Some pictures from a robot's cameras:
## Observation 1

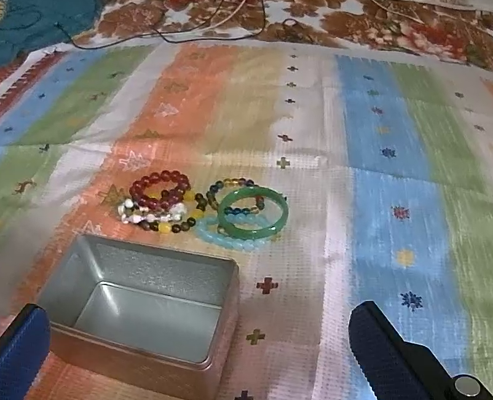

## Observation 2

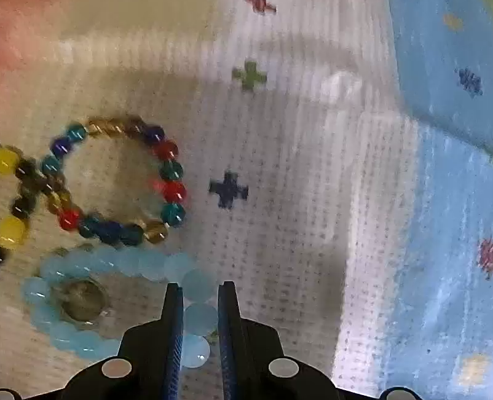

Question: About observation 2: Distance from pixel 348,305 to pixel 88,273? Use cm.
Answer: 10.6 centimeters

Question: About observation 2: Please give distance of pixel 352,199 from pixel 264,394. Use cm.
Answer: 10.6 centimeters

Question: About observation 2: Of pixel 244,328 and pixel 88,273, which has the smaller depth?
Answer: pixel 244,328

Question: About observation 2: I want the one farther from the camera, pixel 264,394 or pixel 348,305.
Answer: pixel 348,305

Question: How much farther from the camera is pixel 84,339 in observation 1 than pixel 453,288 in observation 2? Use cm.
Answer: 6.9 centimeters

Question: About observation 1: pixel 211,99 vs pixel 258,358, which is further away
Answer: pixel 211,99

